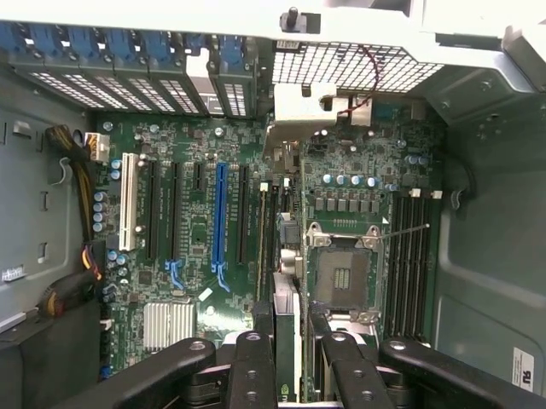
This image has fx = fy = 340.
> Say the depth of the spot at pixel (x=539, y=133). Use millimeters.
201
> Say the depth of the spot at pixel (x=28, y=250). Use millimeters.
230
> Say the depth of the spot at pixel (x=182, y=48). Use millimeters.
195
